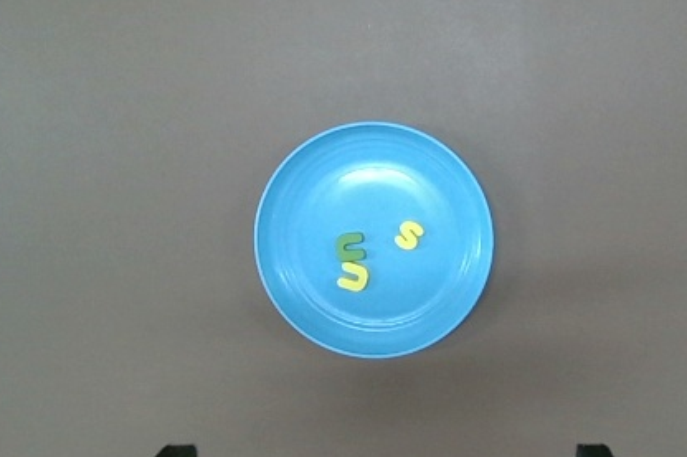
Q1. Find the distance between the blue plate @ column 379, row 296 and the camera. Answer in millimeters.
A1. Looks like 552 mm.

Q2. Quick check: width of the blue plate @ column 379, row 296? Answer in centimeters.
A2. Looks like 19.7 cm.

